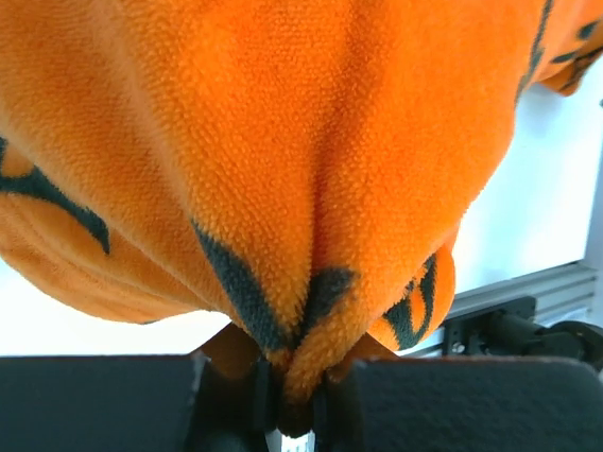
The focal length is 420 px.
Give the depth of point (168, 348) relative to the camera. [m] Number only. 0.331
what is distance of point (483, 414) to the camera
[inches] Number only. 1.2
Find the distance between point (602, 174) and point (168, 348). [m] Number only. 0.707
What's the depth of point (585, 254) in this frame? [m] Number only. 0.723
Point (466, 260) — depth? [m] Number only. 0.525
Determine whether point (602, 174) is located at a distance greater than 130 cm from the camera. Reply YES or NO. NO.
